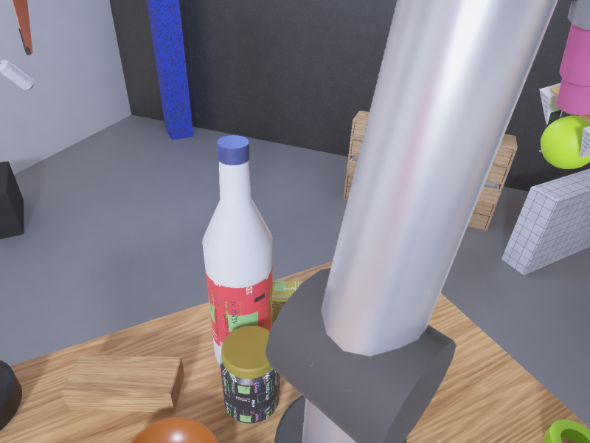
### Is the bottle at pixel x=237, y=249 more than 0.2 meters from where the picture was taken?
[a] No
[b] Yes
[b] Yes

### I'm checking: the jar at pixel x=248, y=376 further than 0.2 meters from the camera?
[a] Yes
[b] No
[a] Yes

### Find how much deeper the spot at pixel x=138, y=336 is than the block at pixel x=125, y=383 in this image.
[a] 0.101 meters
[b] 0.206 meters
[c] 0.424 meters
[a] 0.101 meters

